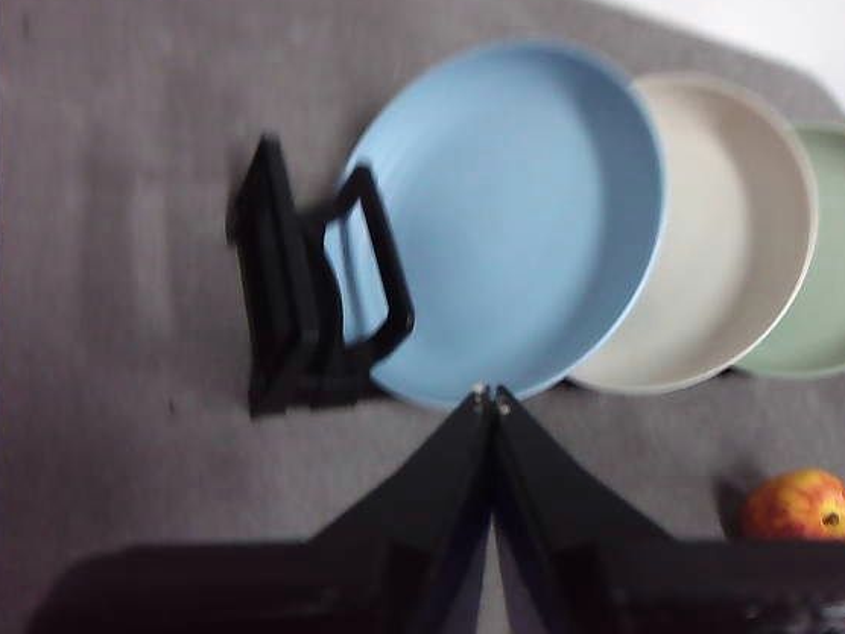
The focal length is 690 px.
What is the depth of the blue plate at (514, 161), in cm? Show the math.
Actual span ≈ 19.2 cm
Opposite edges: (485, 47), (534, 390)
Apparent span = √((534 - 485)² + (390 - 47)²) = 346 px
Depth = focal length × actual span / apparent span = 690 × 19.2 / 346 = 38.3 cm
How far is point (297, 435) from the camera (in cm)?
34.4
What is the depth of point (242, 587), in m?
0.053
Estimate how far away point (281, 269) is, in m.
0.313
